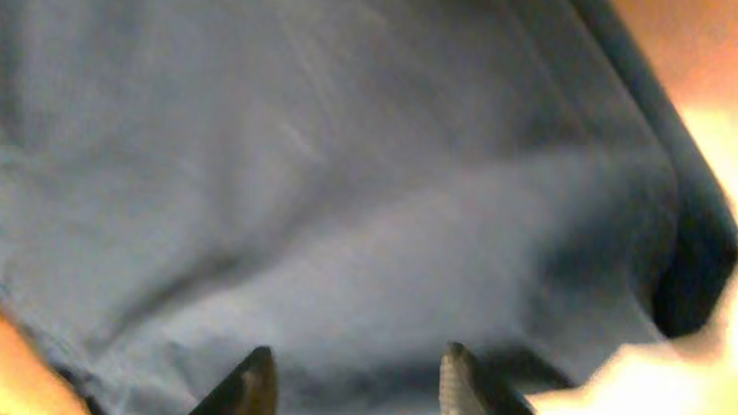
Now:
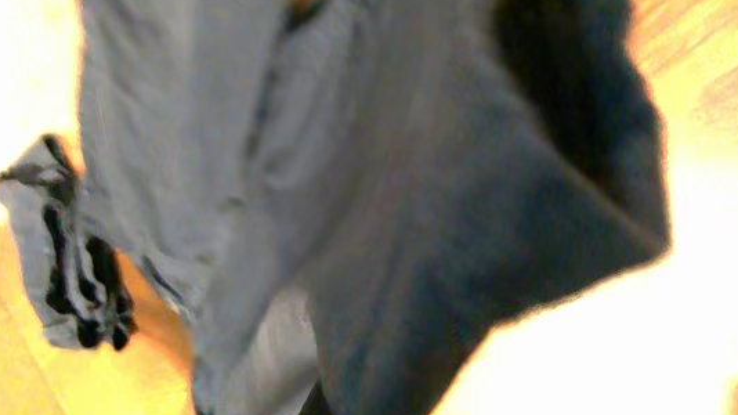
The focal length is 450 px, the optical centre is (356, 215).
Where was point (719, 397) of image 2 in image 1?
out of view
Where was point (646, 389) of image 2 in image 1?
out of view
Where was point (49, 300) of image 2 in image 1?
out of view
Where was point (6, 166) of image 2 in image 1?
out of view
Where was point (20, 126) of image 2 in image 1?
out of view
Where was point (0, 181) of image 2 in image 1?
out of view
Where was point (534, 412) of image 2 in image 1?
out of view
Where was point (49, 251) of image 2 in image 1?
out of view
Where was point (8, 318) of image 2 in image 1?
out of view
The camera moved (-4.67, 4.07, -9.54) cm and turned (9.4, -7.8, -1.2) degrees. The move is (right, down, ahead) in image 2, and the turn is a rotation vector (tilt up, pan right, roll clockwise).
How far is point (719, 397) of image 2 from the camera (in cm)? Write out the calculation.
In image 1: out of view, so can't triangulate
Depth by eye ≈ 22.5 cm
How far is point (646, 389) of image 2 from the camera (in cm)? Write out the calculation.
In image 1: out of view, so can't triangulate
Depth by eye ≈ 24.4 cm
